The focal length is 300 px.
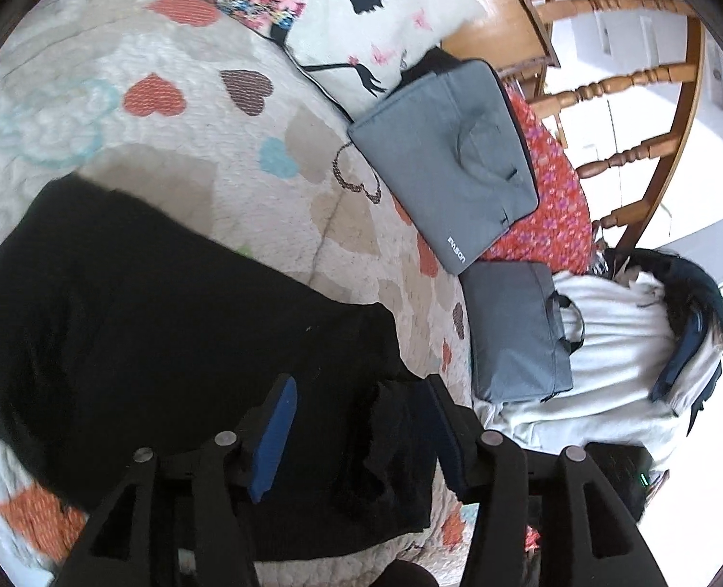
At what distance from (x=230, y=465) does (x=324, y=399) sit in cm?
15.3

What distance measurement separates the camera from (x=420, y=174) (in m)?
0.47

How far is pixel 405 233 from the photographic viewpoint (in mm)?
482

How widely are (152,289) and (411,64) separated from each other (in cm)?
47.4

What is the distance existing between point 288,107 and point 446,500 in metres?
0.60

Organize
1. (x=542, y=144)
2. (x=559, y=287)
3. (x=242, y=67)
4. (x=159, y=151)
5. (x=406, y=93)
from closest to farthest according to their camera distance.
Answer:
(x=159, y=151) < (x=242, y=67) < (x=406, y=93) < (x=542, y=144) < (x=559, y=287)

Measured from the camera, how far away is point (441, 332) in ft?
1.68

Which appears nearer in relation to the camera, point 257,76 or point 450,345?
point 257,76

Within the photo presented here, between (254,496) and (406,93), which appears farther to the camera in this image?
(406,93)

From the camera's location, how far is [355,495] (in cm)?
20.5

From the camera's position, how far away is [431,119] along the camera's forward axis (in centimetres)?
41.3

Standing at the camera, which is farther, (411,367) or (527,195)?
(527,195)

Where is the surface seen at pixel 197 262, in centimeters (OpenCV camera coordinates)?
(-9.7, -1.9, 15.6)

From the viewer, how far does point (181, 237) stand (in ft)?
0.49

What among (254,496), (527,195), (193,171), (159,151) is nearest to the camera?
(254,496)

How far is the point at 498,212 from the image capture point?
562 millimetres

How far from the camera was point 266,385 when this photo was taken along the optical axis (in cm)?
17.8

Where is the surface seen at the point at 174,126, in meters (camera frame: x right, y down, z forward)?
(-0.153, -0.140, 0.179)

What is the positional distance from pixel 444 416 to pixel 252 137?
0.960 feet

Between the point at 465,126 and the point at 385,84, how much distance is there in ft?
0.50

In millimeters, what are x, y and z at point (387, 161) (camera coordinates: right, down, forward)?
(43, -213, 442)

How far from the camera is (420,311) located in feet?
1.48

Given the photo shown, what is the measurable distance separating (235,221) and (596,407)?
2.775ft
